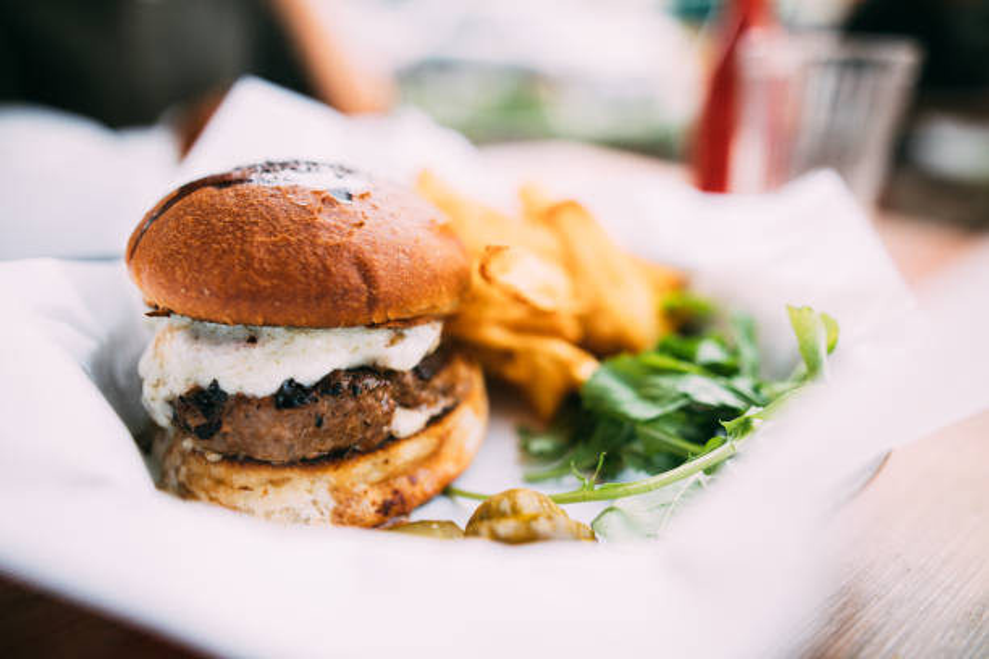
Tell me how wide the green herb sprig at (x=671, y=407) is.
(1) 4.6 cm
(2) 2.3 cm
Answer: (1)
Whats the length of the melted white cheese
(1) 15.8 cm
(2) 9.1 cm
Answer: (2)
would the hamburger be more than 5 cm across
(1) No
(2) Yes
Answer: (2)
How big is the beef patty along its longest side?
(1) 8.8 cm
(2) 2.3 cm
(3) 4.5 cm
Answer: (1)
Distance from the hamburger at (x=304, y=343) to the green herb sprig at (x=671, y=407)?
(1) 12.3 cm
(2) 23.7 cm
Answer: (1)
